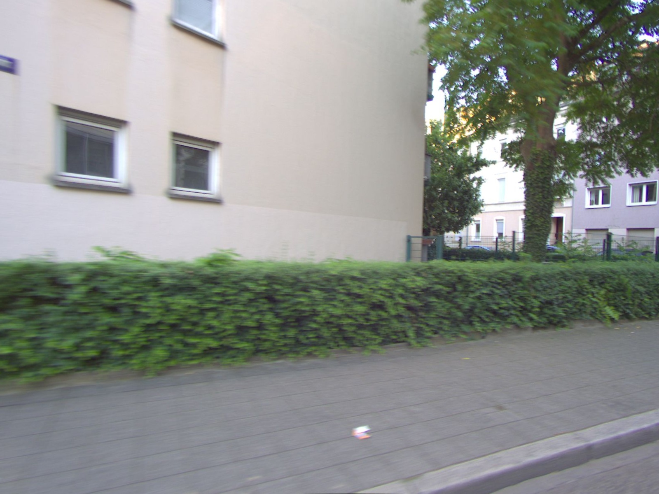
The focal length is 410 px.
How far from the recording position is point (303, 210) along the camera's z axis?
30.5ft

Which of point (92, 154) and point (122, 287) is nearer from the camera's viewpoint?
point (122, 287)

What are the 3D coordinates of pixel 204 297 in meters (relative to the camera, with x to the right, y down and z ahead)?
(-1.32, 0.52, 4.39)

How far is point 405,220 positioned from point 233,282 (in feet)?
28.2

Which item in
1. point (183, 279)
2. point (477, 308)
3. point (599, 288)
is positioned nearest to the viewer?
point (183, 279)

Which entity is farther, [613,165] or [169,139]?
[613,165]

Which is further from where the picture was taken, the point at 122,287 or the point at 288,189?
the point at 288,189

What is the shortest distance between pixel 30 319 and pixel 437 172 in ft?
58.3

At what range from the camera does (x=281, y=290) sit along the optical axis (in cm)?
468

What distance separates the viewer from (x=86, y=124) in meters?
6.30

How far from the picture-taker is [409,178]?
12424 mm

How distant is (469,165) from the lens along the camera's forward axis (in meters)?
19.3

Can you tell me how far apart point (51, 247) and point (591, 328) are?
28.8 ft

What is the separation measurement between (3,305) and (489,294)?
19.1 feet

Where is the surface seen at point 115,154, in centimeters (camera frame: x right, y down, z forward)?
(-336, -140, 663)

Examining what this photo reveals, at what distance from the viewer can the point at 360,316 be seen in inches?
204

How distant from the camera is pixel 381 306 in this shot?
5.22 metres

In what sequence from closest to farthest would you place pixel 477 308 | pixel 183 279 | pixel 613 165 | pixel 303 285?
pixel 183 279, pixel 303 285, pixel 477 308, pixel 613 165

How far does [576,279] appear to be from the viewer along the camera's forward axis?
684 centimetres

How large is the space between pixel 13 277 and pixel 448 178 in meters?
18.1

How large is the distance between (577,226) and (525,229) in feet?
70.3

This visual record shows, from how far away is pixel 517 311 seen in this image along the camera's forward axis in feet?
20.9

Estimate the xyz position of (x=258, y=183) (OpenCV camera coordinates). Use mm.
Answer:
(-1426, -1245, 8380)
